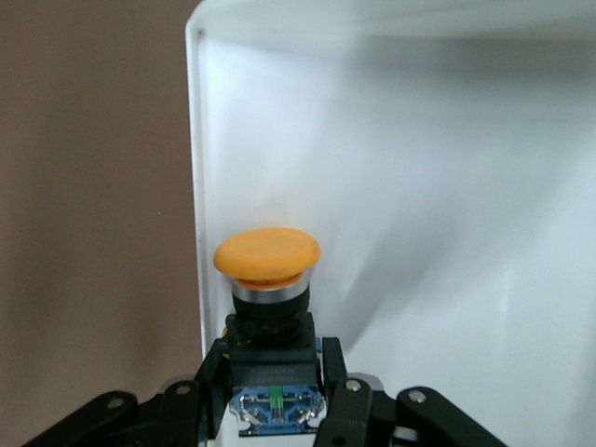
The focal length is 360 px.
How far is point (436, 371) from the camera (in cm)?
18.9
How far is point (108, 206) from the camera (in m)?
0.18
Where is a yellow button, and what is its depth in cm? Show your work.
Position in the image: (264, 255)
Edge pixels: (214, 255), (319, 255)
Apparent size = 319 - 214 = 105 px
Physical size ≈ 3.8 cm
Depth = focal length × physical size / apparent size = 360 × 3.8 / 105 = 13.0 cm
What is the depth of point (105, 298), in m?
0.20
